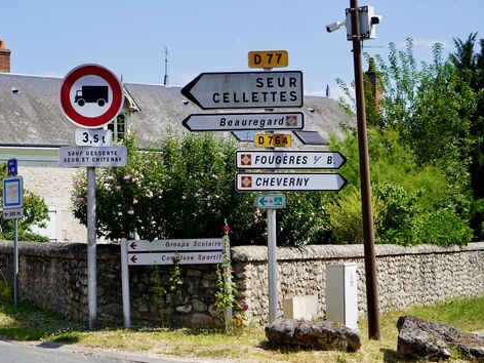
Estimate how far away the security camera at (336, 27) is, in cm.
1051.6
